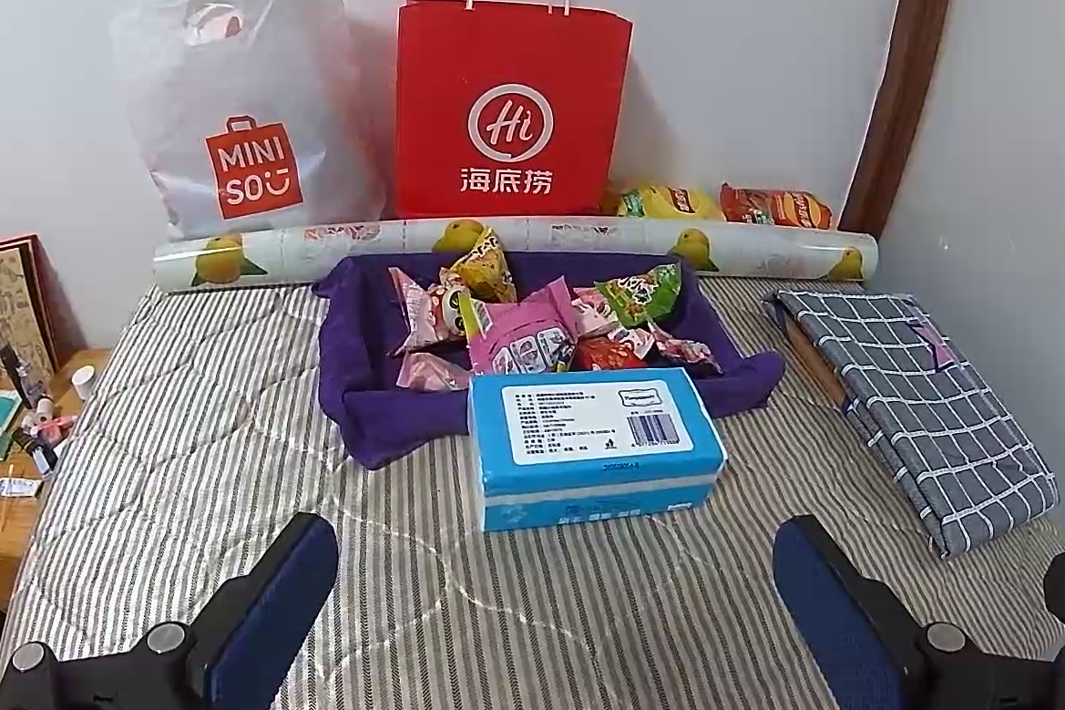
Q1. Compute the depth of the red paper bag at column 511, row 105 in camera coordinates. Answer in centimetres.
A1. In camera coordinates, the red paper bag at column 511, row 105 has a depth of 50.6cm.

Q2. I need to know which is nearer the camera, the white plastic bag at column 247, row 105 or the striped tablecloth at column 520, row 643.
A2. Comparing how far the white plastic bag at column 247, row 105 and the striped tablecloth at column 520, row 643 are from the camera, the nearer is the striped tablecloth.

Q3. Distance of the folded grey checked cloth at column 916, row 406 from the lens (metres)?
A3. The camera sees the folded grey checked cloth at column 916, row 406 at a depth of 0.452m.

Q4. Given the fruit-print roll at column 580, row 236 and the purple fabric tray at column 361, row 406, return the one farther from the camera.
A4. Of the fruit-print roll at column 580, row 236 and the purple fabric tray at column 361, row 406, the one sitting further away is the fruit-print roll.

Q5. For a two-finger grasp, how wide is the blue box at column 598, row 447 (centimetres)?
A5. The physical width of the blue box at column 598, row 447 comes out to 9.9cm.

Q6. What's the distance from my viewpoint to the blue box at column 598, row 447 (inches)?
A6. The depth of the blue box at column 598, row 447 is 13.2in.

